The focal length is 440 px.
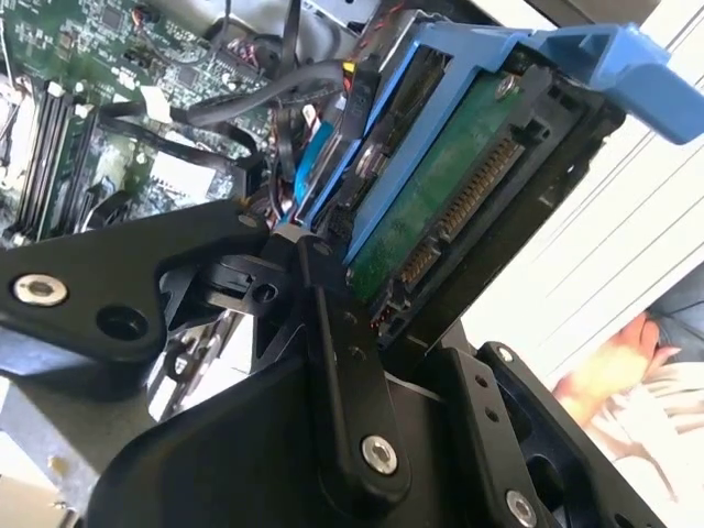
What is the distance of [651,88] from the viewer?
0.071m

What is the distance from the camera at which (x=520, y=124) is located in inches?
3.26

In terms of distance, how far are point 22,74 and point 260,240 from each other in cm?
33.0

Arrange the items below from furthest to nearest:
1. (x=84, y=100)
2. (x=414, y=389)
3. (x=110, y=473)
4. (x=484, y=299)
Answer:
(x=484, y=299) > (x=84, y=100) > (x=414, y=389) > (x=110, y=473)

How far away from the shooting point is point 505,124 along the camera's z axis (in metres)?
0.086

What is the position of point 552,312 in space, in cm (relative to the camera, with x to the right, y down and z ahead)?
(20.7, 5.1, 44.5)

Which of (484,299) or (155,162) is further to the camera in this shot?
(484,299)

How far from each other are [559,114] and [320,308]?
0.193 ft

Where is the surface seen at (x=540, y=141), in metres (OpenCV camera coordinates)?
(0.036, -0.023, 0.082)

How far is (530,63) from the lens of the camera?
8.8cm

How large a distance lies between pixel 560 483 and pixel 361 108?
0.110 m

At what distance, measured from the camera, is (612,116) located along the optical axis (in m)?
0.077

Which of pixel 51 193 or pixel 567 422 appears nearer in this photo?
pixel 567 422

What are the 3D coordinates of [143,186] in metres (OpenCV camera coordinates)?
(-0.172, -0.064, 0.358)

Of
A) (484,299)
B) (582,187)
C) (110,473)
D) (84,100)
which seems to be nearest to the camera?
(110,473)

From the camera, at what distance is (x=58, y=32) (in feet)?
0.992

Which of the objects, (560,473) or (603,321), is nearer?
(560,473)

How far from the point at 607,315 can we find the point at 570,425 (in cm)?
40.9

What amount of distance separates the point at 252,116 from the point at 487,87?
26.2 cm

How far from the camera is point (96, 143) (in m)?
0.340

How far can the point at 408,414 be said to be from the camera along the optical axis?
0.278 ft

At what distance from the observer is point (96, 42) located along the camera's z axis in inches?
11.99

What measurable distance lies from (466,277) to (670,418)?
69.6cm
